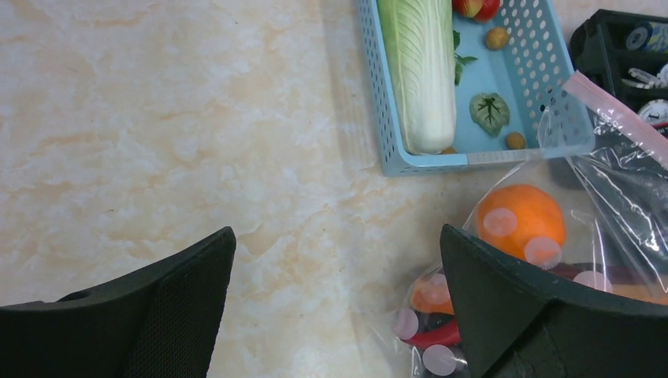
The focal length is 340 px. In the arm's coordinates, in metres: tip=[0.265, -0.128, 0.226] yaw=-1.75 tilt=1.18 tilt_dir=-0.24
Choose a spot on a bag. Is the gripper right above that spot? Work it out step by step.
Bag: at (599, 240)
Going straight down, the gripper lands at: (309, 268)
Error right in the picture ≈ 0.343 m
Error up in the picture ≈ 0.036 m
Picture right, in the arm's axes = (cos(yaw), sin(yaw)) = (cos(-1.75), sin(-1.75)) = (-0.178, -0.984)
Picture up, in the arm's axes = (-sin(yaw), cos(yaw)) = (0.984, -0.178)
Move = error right × picture right + error up × picture up = 0.343 × (-0.178, -0.984) + 0.036 × (0.984, -0.178) = (-0.026, -0.344) m
Goal = tip + move = (0.265, -0.128) + (-0.026, -0.344) = (0.239, -0.472) m
Distance to move = √((-0.026)² + (-0.344)²) = 0.345 m
Lined up (within 0.02 m)? 0.345 ≥ 0.02, so no
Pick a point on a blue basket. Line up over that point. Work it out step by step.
Blue basket: at (522, 71)
Going straight down, the gripper lands at: (309, 268)
Error right in the picture ≈ 0.256 m
Error up in the picture ≈ 0.242 m
Picture right, in the arm's axes = (cos(yaw), sin(yaw)) = (cos(-1.75), sin(-1.75)) = (-0.178, -0.984)
Picture up, in the arm's axes = (-sin(yaw), cos(yaw)) = (0.984, -0.178)
Move = error right × picture right + error up × picture up = 0.256 × (-0.178, -0.984) + 0.242 × (0.984, -0.178) = (0.193, -0.295) m
Goal = tip + move = (0.265, -0.128) + (0.193, -0.295) = (0.458, -0.423) m
Distance to move = √(0.193² + (-0.295)²) = 0.353 m
Already lined up (within 0.02 m)? 0.353 ≥ 0.02, so no
